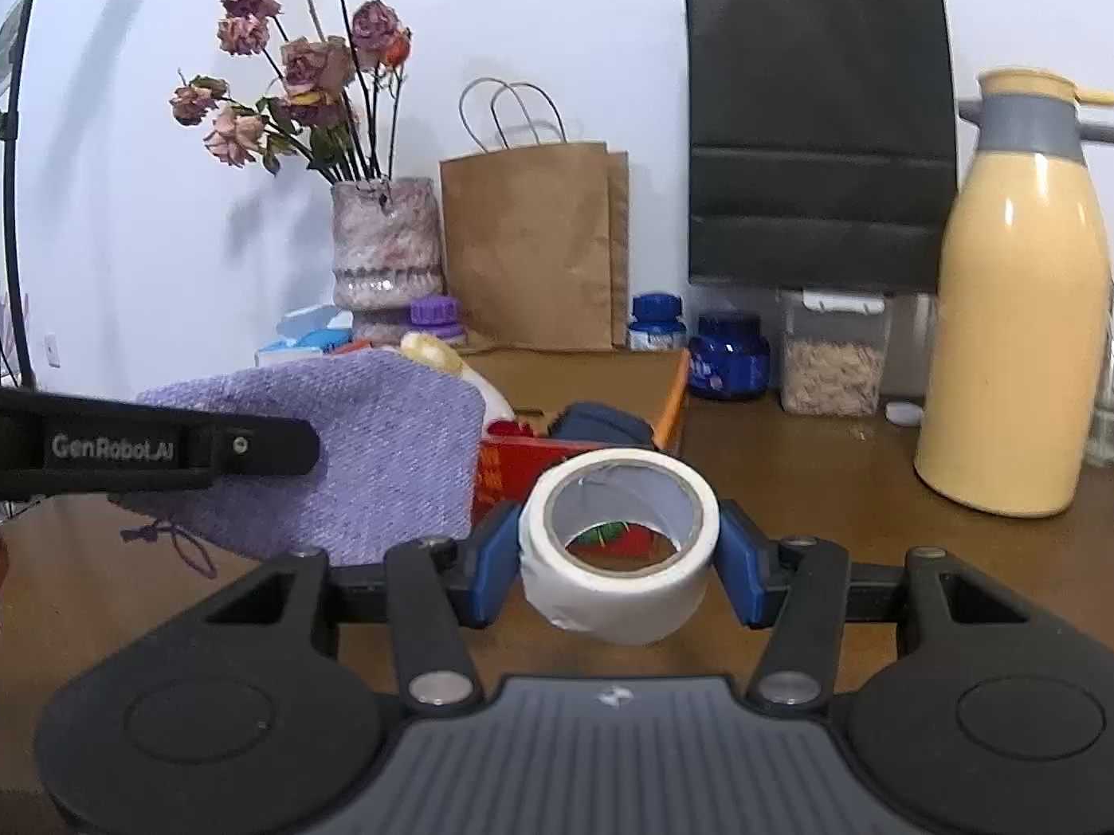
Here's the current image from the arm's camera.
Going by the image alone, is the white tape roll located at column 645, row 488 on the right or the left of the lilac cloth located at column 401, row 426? Right
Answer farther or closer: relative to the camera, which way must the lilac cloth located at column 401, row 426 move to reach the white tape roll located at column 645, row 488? Closer
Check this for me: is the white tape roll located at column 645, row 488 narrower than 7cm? Yes
